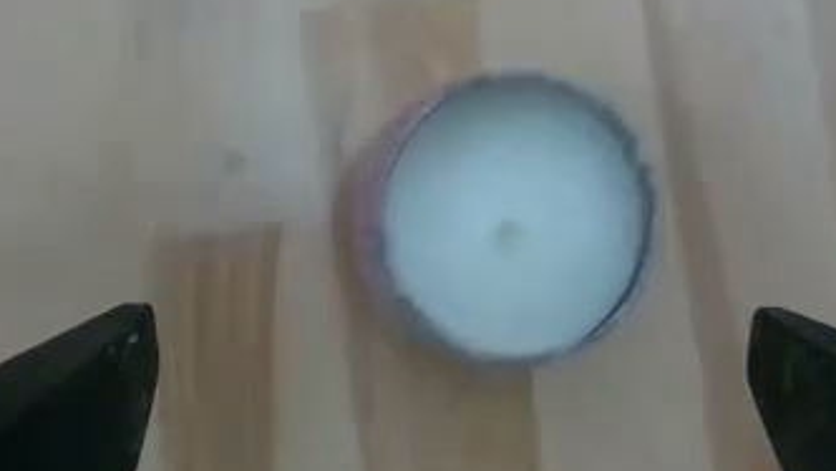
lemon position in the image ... Not found
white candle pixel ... [509, 217]
